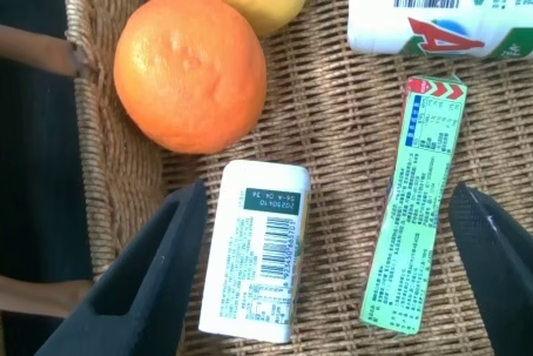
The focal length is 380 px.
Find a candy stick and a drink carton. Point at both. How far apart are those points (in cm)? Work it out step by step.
Candy stick: pixel (412, 202), depth ≈ 18.8 cm
Drink carton: pixel (257, 249), depth ≈ 17.0 cm
Gap across the image ≈ 7.7 cm
Depth gap = 18.8 - 17.0 = 1.8 cm
Total distance = sqrt(gap across the image^2 + depth gap^2) = sqrt(7.7^2 + 1.8^2) = 7.9 cm
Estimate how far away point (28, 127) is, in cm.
24.5
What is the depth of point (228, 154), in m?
0.23
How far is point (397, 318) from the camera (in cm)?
18.3
